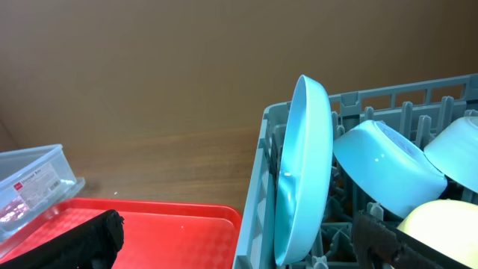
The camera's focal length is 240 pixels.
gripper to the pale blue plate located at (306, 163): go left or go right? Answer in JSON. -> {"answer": "right"}
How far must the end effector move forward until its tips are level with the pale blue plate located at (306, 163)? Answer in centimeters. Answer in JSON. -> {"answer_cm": 6.8}
